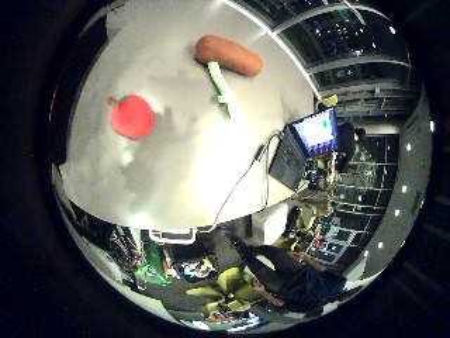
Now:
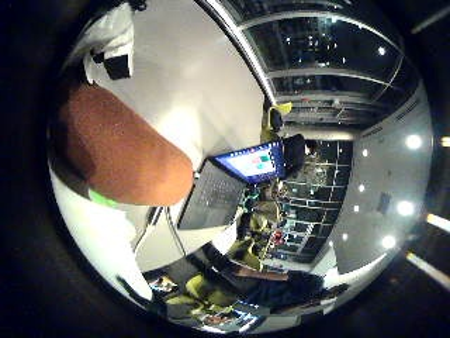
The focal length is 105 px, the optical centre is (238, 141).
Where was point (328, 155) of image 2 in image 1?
[377, 154]
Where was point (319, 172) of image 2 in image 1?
[369, 173]
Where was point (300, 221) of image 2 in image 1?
[343, 229]
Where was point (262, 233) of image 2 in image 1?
[306, 234]
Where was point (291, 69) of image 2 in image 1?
[329, 62]
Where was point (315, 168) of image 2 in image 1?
[365, 168]
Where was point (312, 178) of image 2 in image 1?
[362, 179]
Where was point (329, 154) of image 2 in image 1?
[378, 152]
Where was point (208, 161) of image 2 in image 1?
[288, 126]
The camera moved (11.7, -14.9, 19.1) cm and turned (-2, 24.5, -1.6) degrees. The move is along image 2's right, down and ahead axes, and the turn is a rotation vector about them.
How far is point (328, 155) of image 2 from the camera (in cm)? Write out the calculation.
In image 1: (377, 154)
Lens distortion: too large to triangulate
Estimated depth ≈ 416.6 cm
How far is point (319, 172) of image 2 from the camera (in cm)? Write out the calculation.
In image 1: (369, 173)
Lens distortion: too large to triangulate
Estimated depth ≈ 413.6 cm
